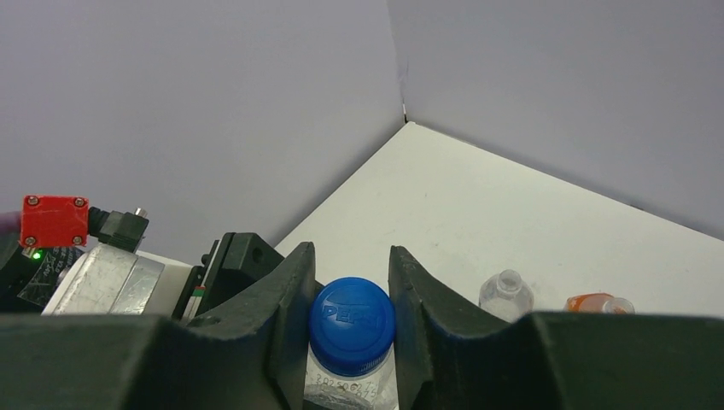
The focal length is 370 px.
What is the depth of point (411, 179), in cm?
87.2
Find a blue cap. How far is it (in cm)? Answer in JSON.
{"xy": [353, 312], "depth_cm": 11.5}
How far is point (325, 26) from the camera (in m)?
0.687
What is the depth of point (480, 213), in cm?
77.1
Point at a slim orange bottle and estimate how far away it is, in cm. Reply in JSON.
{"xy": [594, 302], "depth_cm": 46.4}
